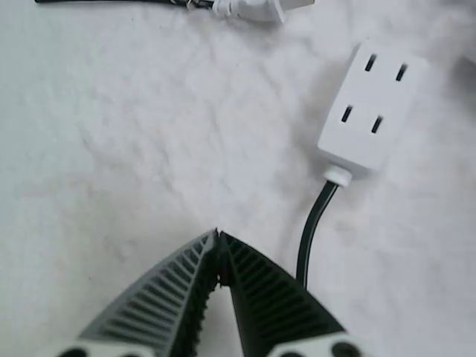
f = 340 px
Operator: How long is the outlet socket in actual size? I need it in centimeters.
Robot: 4 centimetres
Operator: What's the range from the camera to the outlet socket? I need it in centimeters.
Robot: 12 centimetres
